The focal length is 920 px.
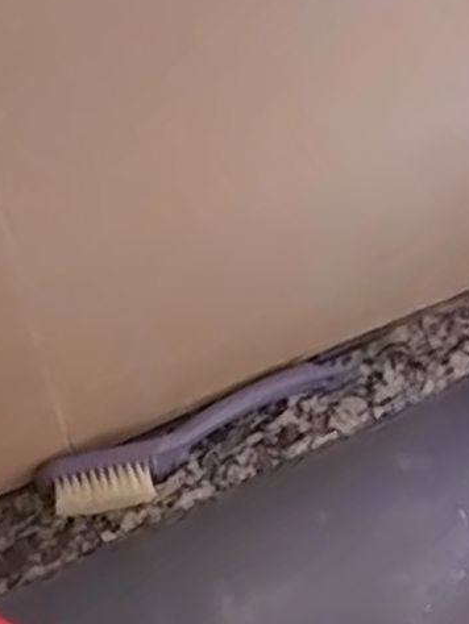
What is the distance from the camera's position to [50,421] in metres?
0.540

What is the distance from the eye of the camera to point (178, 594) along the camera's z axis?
672 millimetres

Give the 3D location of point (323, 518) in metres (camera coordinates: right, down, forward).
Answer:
(0.072, 0.167, 0.736)

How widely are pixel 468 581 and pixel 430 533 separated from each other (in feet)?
0.156

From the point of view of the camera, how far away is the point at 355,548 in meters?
0.719

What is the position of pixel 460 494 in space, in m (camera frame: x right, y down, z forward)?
(0.183, 0.149, 0.743)

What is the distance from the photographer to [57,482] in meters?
0.573

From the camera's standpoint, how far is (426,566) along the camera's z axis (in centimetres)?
71.0

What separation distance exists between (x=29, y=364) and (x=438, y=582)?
0.387 meters

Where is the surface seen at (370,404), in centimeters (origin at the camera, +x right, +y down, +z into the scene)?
(9.5, 6.6, 64.7)

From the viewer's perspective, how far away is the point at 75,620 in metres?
0.639

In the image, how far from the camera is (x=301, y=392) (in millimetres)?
641

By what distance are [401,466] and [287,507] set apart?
0.326ft

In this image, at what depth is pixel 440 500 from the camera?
741 mm

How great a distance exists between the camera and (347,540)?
723 mm

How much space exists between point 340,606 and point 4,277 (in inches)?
16.25
